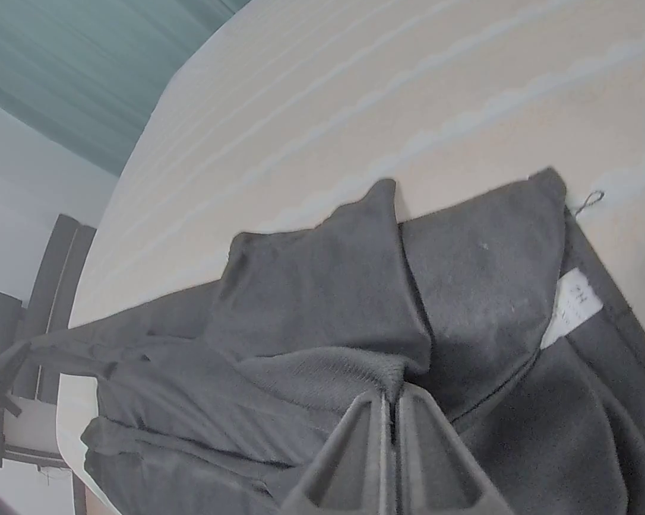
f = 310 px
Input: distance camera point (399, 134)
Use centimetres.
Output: 19 cm.
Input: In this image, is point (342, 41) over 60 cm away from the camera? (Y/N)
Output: N.
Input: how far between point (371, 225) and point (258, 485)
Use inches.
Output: 6 in.
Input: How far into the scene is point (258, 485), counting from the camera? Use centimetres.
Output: 16 cm.
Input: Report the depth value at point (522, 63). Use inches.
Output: 6 in.
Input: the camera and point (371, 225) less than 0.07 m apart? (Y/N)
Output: N.
